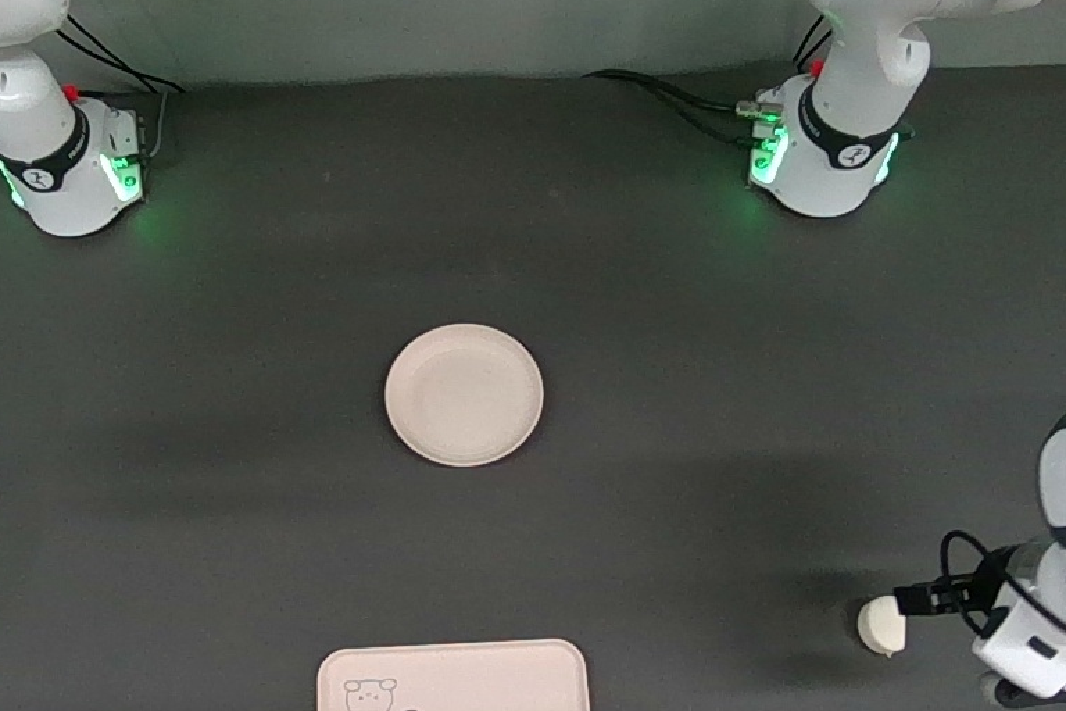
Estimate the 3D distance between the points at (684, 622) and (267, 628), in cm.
48.6
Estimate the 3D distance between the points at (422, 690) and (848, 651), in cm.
48.2
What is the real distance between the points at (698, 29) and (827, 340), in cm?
48.8
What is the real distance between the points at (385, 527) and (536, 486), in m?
0.192
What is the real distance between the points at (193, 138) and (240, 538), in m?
0.620
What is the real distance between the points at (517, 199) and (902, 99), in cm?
47.4
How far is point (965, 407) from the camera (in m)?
1.117
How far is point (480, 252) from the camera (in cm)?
121.5
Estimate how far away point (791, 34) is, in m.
1.277
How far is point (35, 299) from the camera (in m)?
1.231
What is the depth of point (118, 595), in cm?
108.4
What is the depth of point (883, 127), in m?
1.093
